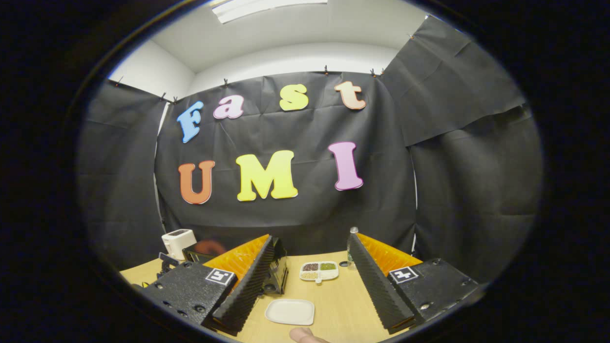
nearer item, the oven at x=280, y=269 vs the spot at x=390, y=109: the oven at x=280, y=269
depth of the spot at x=289, y=213: 82.6 cm
depth at the spot at x=311, y=229: 80.8 cm
spatial distance the oven at x=280, y=269 to the spot at x=289, y=213: 40.2 cm
